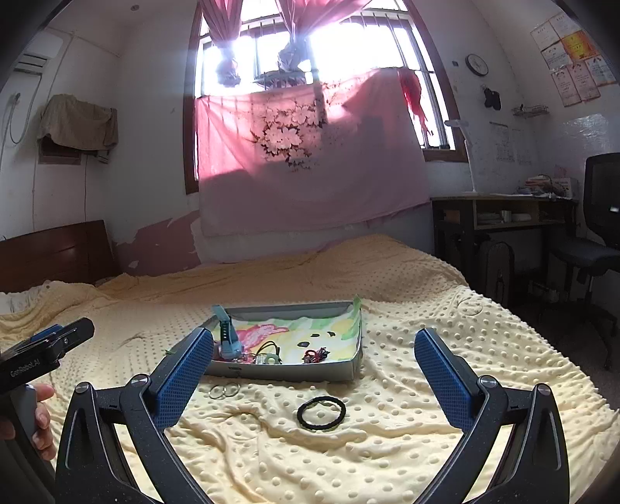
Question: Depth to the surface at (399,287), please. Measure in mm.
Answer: Approx. 654 mm.

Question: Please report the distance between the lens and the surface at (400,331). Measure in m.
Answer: Approx. 0.377 m.

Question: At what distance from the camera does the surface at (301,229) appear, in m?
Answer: Approx. 1.299 m.

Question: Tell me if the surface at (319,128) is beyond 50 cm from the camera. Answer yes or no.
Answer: Yes.

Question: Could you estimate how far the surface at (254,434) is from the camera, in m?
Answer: Approx. 0.223 m.

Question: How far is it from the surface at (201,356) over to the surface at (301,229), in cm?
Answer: Approx. 122.8 cm.

